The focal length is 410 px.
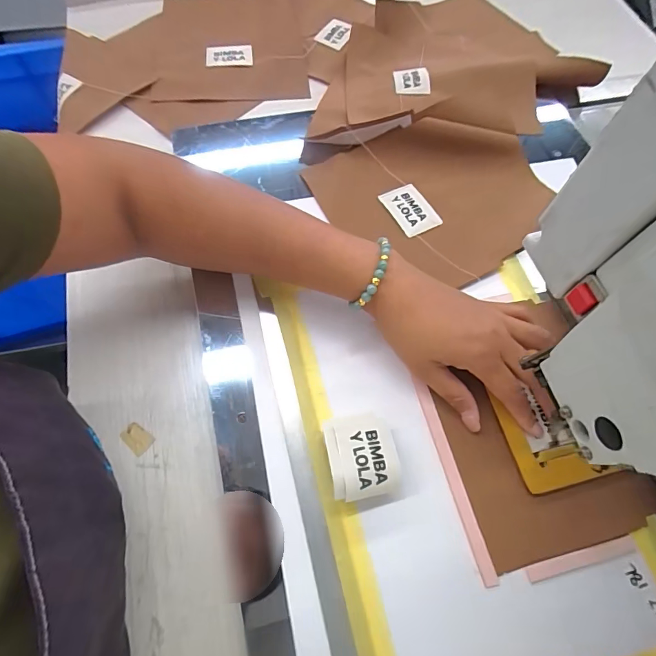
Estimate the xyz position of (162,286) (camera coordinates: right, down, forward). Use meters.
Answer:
(-0.154, -0.039, 0.383)

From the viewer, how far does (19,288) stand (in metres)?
0.379

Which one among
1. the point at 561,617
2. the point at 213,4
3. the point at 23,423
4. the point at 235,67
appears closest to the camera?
the point at 23,423

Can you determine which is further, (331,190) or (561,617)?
(331,190)

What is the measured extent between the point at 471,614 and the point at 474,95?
1.556 feet

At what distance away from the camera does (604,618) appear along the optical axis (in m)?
0.273

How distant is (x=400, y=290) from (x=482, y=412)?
0.378 ft

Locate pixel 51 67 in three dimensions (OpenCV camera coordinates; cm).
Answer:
(-40.4, -38.0, 59.8)

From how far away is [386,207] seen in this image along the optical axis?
1.349 ft

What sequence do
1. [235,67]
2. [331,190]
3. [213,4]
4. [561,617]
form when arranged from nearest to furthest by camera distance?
[561,617], [331,190], [235,67], [213,4]

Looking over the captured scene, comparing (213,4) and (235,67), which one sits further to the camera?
(213,4)

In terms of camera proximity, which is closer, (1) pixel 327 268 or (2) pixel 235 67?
(1) pixel 327 268

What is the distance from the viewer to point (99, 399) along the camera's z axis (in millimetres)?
337

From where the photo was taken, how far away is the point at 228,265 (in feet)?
1.083

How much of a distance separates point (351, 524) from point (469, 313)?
0.175 metres

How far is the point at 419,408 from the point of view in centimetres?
32.6

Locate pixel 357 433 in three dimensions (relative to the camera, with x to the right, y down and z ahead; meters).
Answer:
(0.021, 0.076, 0.297)

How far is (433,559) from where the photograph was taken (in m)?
0.283

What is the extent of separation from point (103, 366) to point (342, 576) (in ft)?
0.831

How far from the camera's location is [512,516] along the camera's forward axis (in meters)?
0.297

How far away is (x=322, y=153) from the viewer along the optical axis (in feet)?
1.450

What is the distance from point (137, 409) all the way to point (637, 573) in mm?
391

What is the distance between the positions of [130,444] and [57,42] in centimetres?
60.4
